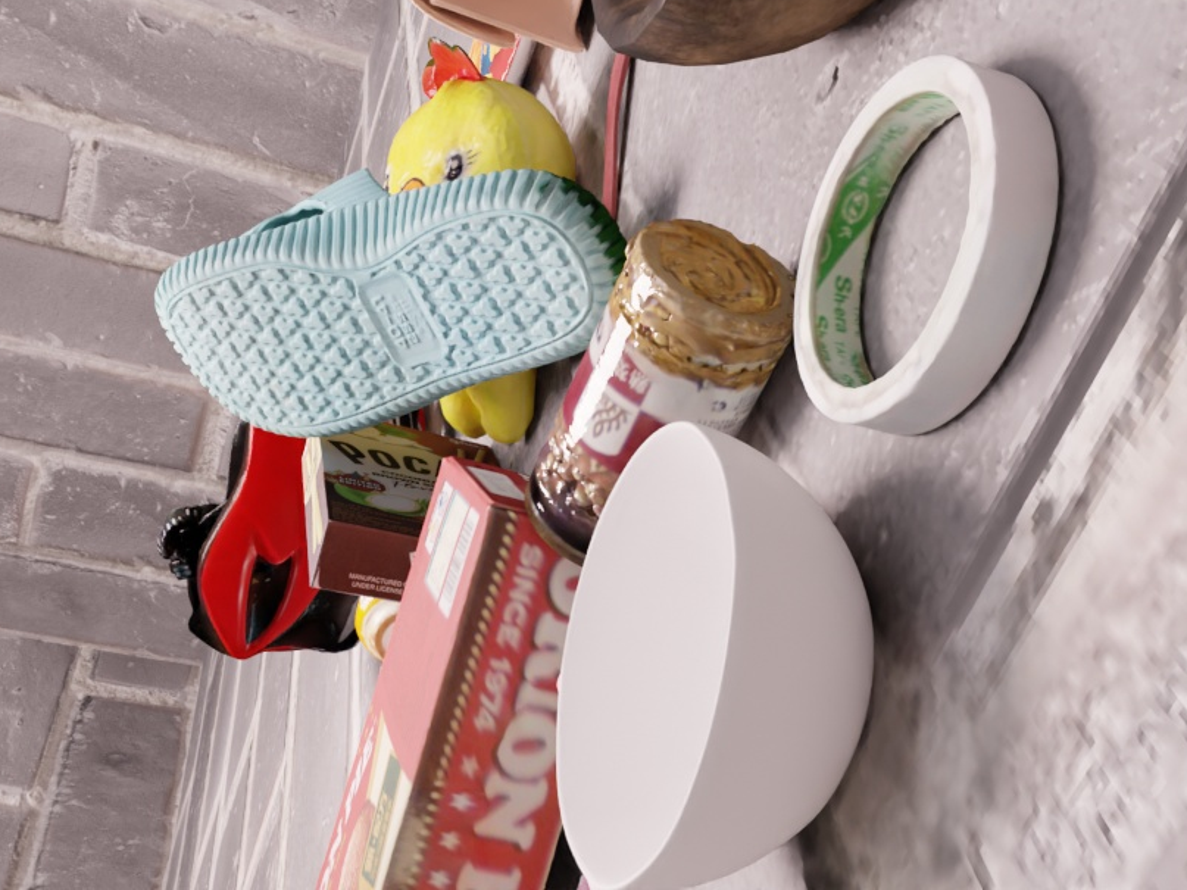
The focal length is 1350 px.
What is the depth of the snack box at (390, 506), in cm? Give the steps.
Endpoints: (302, 462), (496, 462)
Real span ≈ 9.7 cm
Apparent span = 496 - 302 = 194 px
Depth = focal length · real span / apparent span = 1350 · 9.7 / 194 = 67.5 cm
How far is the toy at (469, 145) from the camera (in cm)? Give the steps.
Endpoints: (513, 83), (454, 429)
Real span ≈ 18.5 cm
Apparent span = √((513 - 454)² + (429 - 83)²) = 351 px
Depth = focal length · real span / apparent span = 1350 · 18.5 / 351 = 71.2 cm
